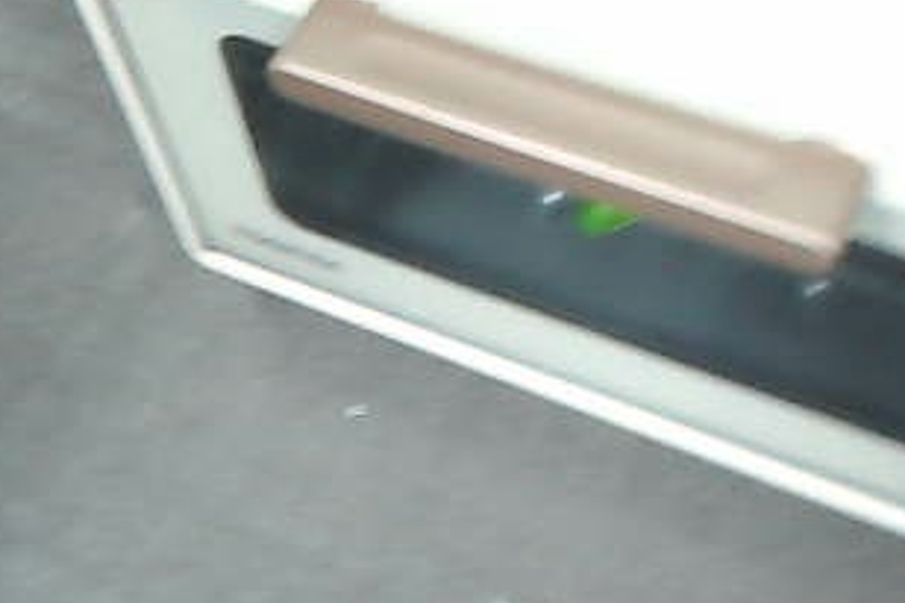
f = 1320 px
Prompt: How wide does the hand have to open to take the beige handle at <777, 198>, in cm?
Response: 2.5 centimetres

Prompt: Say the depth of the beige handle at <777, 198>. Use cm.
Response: 27.4 centimetres

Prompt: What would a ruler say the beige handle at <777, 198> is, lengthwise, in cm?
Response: 12.9 centimetres

